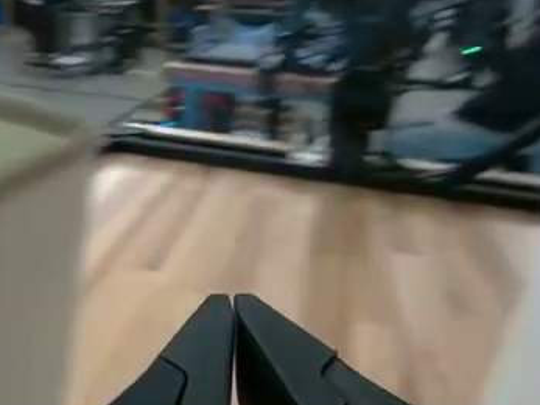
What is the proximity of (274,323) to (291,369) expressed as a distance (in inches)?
0.73

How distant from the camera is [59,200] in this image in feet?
0.50

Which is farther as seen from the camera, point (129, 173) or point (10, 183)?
point (129, 173)

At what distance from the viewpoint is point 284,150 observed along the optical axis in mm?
843

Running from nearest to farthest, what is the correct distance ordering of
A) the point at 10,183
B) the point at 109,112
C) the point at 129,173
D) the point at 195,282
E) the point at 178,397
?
1. the point at 178,397
2. the point at 10,183
3. the point at 195,282
4. the point at 129,173
5. the point at 109,112

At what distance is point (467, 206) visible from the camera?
758mm

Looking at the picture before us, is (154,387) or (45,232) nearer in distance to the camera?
(154,387)

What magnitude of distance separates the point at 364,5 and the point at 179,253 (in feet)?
1.07

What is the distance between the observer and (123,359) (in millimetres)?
360

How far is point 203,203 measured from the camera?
0.65 metres

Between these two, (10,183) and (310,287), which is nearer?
(10,183)

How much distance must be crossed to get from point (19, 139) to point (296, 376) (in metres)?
0.15

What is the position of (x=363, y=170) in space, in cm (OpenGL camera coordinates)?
(13.3, 4.5, -77.5)

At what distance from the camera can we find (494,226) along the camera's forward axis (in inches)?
27.52

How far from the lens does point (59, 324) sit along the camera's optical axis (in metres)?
0.17

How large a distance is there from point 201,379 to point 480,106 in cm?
226.1

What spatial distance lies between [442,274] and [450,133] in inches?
71.75

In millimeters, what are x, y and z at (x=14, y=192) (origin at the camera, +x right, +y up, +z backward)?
(-68, 3, -127)

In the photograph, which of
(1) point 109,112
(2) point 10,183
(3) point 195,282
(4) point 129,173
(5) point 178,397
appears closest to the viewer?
(5) point 178,397

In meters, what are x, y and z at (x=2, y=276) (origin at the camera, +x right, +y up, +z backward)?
(-0.073, -0.020, -0.128)

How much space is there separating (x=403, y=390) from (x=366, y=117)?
435 millimetres

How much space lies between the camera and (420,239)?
63.2 cm

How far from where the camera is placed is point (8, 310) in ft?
0.44
